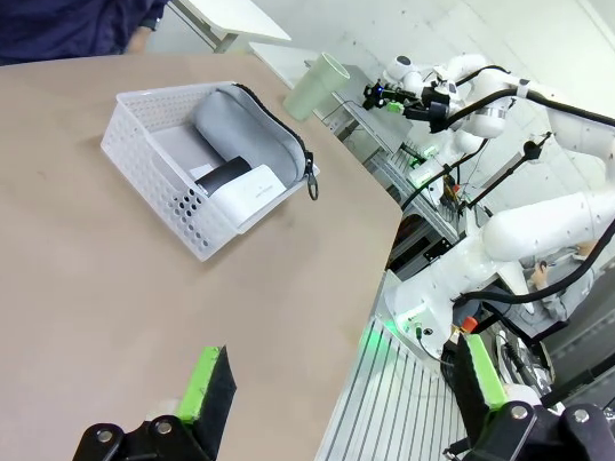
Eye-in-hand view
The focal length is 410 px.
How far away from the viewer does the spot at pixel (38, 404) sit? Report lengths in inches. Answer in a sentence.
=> The depth of the spot at pixel (38, 404) is 9.7 in.
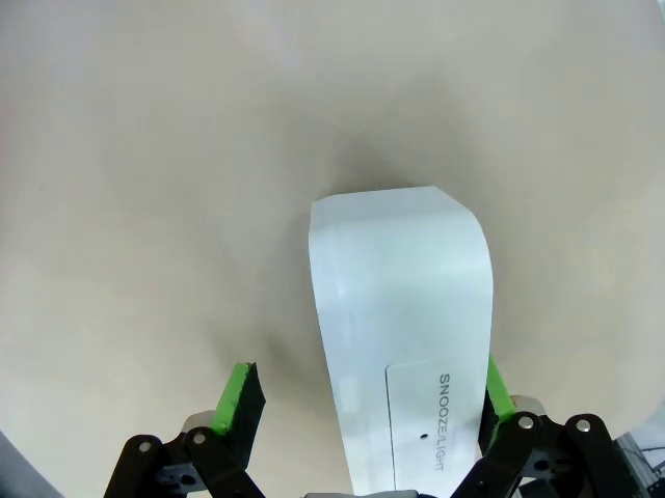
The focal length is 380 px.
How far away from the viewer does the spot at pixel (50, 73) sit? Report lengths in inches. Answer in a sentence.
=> The depth of the spot at pixel (50, 73) is 5.1 in.
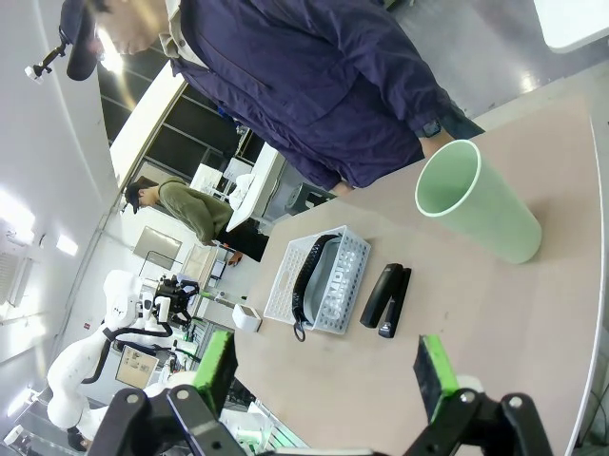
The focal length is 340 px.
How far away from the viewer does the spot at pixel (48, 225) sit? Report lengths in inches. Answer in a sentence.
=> The depth of the spot at pixel (48, 225) is 119.7 in.
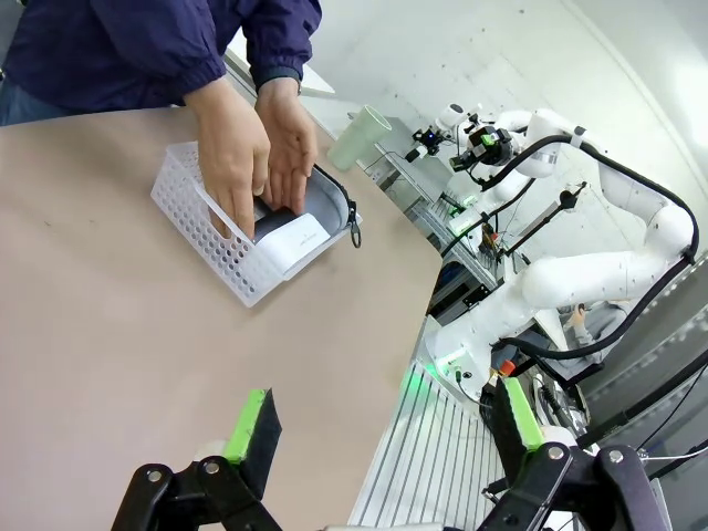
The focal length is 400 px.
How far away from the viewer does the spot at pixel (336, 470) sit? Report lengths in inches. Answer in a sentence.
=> The depth of the spot at pixel (336, 470) is 15.8 in.
